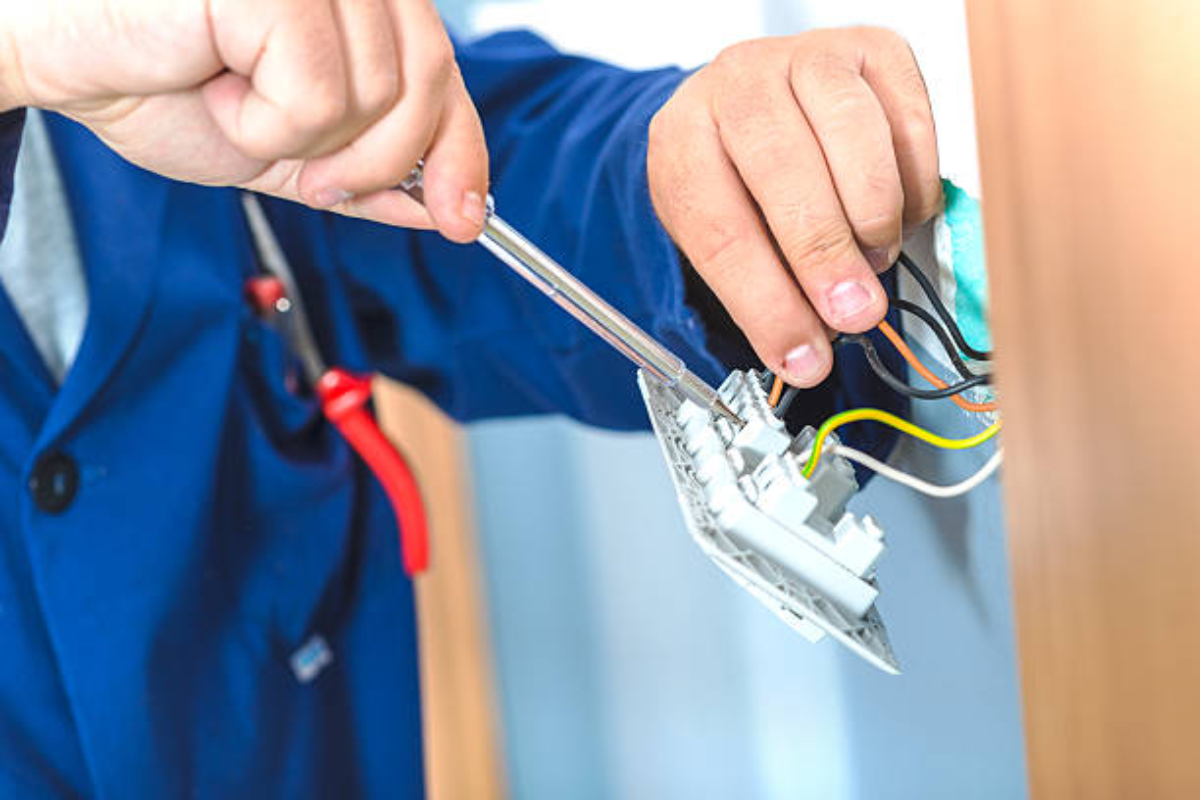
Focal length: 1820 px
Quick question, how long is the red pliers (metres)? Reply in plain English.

End to end, the red pliers spans about 0.201 meters.

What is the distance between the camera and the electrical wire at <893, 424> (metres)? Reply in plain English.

The camera sees the electrical wire at <893, 424> at a depth of 0.563 meters.

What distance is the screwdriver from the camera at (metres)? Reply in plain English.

The screwdriver has a depth from the camera of 0.601 meters.

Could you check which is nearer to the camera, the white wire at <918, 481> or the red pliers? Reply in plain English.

Between the white wire at <918, 481> and the red pliers, the one more in the foreground is the white wire.

